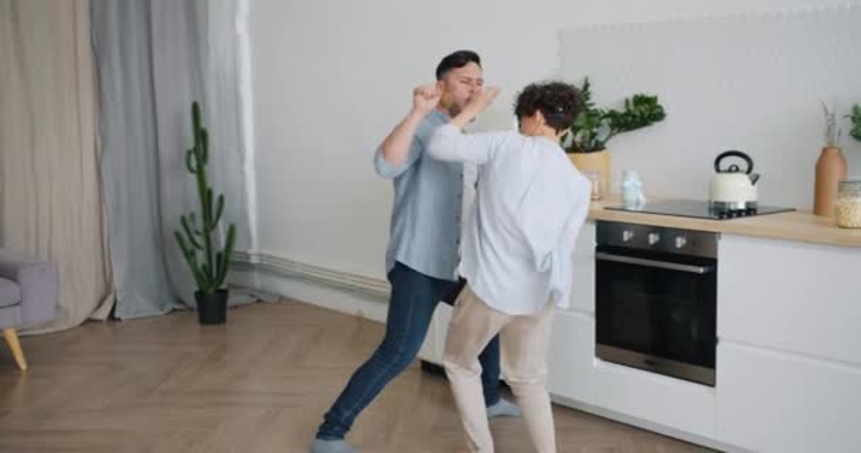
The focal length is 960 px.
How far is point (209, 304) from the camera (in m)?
5.266
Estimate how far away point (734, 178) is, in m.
3.283
